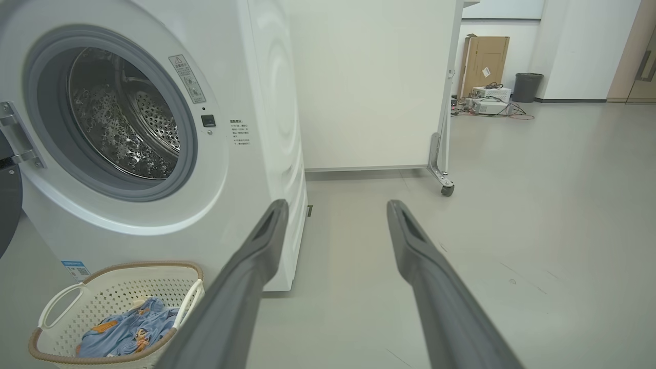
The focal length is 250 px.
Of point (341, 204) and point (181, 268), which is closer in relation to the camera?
point (181, 268)

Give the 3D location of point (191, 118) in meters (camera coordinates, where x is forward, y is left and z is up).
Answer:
(0.462, 0.247, 0.151)

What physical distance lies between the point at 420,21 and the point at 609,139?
1739 millimetres

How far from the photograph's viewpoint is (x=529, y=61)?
2673 millimetres

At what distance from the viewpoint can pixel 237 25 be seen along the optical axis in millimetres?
369

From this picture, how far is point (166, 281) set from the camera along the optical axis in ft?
2.06

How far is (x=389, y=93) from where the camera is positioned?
1.05m

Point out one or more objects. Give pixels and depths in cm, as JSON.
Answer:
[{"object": "basket", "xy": [118, 272], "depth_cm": 60.5}, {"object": "cardboard box", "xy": [484, 61], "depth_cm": 268.1}, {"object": "bin", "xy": [527, 86], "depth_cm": 256.3}]

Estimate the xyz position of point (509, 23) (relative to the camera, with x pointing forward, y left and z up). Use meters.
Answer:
(2.551, -1.892, 1.834)

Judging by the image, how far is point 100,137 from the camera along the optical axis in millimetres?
616

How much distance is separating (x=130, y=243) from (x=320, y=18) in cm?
93.8

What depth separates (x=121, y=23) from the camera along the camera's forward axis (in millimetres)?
375

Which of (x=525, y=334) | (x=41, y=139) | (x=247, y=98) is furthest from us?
(x=525, y=334)

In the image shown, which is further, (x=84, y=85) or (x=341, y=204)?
(x=341, y=204)

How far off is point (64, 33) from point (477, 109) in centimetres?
283.7

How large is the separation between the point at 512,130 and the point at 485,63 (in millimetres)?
1305

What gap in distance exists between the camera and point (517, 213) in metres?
0.97

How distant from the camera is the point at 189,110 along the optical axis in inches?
17.91
